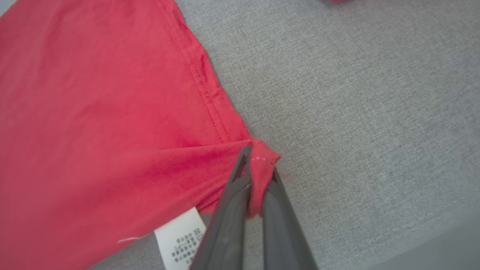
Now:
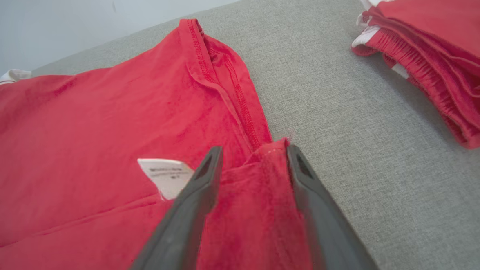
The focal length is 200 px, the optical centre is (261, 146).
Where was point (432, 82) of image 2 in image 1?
out of view
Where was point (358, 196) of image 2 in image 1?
[248, 55]
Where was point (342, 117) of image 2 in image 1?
[240, 0]
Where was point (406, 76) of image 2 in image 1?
out of view
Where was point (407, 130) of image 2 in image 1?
[292, 0]
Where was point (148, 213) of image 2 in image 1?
[92, 102]
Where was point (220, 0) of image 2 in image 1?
out of view
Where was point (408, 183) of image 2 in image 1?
[288, 38]
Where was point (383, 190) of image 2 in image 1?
[268, 47]
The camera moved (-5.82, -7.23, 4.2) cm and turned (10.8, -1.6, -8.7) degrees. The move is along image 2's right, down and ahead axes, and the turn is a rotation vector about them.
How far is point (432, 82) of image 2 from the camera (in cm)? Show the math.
Same point in image 1: out of view, so can't triangulate
Depth by eye ~ 12.5 cm
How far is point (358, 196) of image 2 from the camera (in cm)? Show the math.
Same point in image 1: (248, 55)
Lens distortion: small
Corrected for the turn = (248, 55) rotated by (-10.8, 1.6, 8.7) degrees = (265, 97)
Disparity in y = 97 - 196 = -99 px
Pixels from centre = 97 - 146 = -49 px
Depth = (focal length * move down - pixels from centre * move ahead) / disparity = (200 * (-7.23) - (-49) * 4.2) / (-99) = (-1446 - (-205.8)) / (-99) = -1240.2 / (-99) = 12.5 cm
